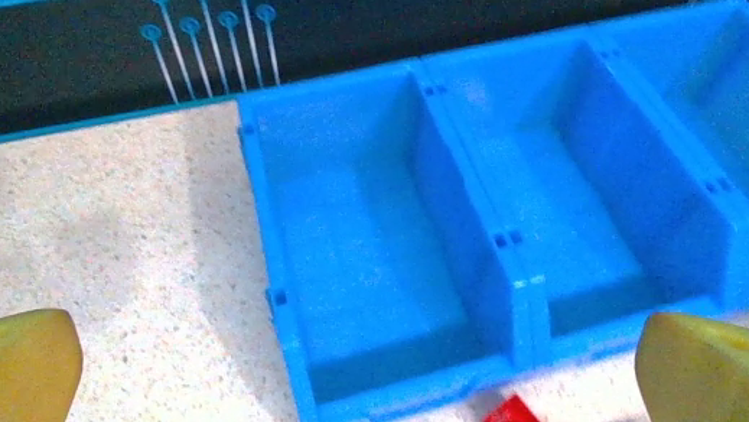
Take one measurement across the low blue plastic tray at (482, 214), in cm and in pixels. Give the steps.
Real span ≈ 24.5 cm
Edge pixels: (509, 42), (574, 357)
Apparent span = √((574 − 509)² + (357 − 42)²) = 322 px
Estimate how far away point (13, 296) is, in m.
0.458
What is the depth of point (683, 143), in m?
0.402
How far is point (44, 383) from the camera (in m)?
0.084
